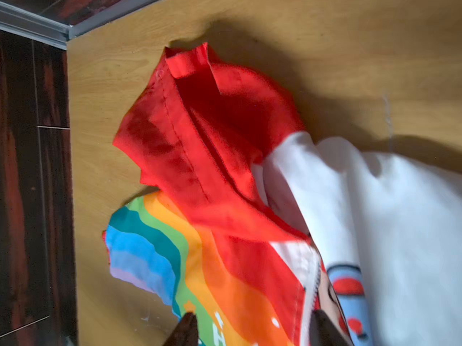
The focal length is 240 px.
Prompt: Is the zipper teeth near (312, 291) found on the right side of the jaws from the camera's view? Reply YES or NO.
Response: YES

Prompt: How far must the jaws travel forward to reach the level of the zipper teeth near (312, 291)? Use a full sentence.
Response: Along the tool axis, the zipper teeth near (312, 291) sits beyond the tool tip by 71 millimeters.

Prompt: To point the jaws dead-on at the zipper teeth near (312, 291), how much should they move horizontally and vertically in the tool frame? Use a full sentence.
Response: The gripper should go 50 millimeters to the right and 66 millimeters down.

